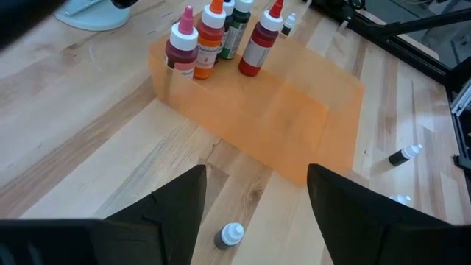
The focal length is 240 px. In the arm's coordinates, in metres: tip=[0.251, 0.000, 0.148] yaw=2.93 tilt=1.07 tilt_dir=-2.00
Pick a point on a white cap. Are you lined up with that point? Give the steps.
White cap: pixel (232, 230)
Where the gripper would land if it went straight down: (190, 251)
Error right in the picture ≈ 0.028 m
Error up in the picture ≈ 0.010 m
Picture right, in the arm's axes = (cos(yaw), sin(yaw)) = (cos(2.93), sin(2.93)) = (-0.978, 0.210)
Picture up, in the arm's axes = (-sin(yaw), cos(yaw)) = (-0.210, -0.978)
Move = error right × picture right + error up × picture up = 0.028 × (-0.978, 0.210) + 0.010 × (-0.210, -0.978) = (-0.029, -0.004) m
New position = tip + move = (0.251, 0.000) + (-0.029, -0.004) = (0.222, -0.004) m
Distance to move = √((-0.029)² + (-0.004)²) = 0.029 m
Lined up (within 0.02 m)? 0.029 ≥ 0.02, so no
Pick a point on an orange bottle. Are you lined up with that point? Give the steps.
Orange bottle: pixel (210, 26)
Where the gripper would land if it went straight down: (190, 251)
Error right in the picture ≈ -0.024 m (as if seen from straight overhead; perspective puts the point's pixel right of the landing spot)
Error up in the picture ≈ 0.217 m
Picture right, in the arm's axes = (cos(yaw), sin(yaw)) = (cos(2.93), sin(2.93)) = (-0.978, 0.210)
Picture up, in the arm's axes = (-sin(yaw), cos(yaw)) = (-0.210, -0.978)
Move = error right × picture right + error up × picture up = -0.024 × (-0.978, 0.210) + 0.217 × (-0.210, -0.978) = (-0.022, -0.217) m
New position = tip + move = (0.251, 0.000) + (-0.022, -0.217) = (0.229, -0.217) m
Distance to move = √((-0.022)² + (-0.217)²) = 0.218 m
Lined up (within 0.02 m)? 0.218 ≥ 0.02, so no
